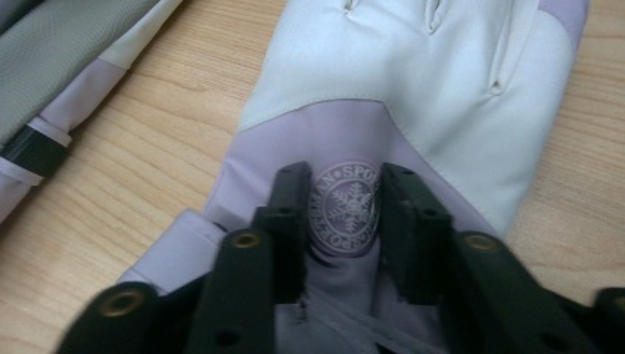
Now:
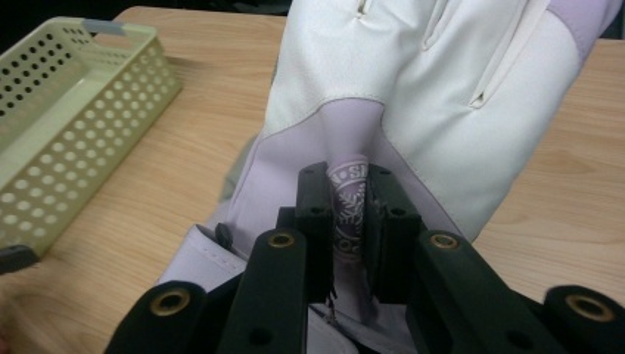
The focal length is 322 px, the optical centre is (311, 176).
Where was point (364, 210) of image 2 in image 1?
moved
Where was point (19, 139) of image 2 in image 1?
out of view
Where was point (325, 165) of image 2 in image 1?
moved
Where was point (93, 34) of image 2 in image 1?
out of view
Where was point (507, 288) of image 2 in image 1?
on the gripper
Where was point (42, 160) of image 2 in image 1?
out of view
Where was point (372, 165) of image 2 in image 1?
moved
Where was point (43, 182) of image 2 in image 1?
out of view
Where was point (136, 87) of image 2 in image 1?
out of view
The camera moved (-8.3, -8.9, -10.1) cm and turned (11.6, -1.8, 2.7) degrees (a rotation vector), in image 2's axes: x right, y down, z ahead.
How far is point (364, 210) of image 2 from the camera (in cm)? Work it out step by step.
In image 1: it moved, so can't triangulate
Estimated depth ≈ 9.2 cm
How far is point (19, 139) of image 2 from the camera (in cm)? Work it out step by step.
In image 1: out of view, so can't triangulate
Estimated depth ≈ 43.5 cm
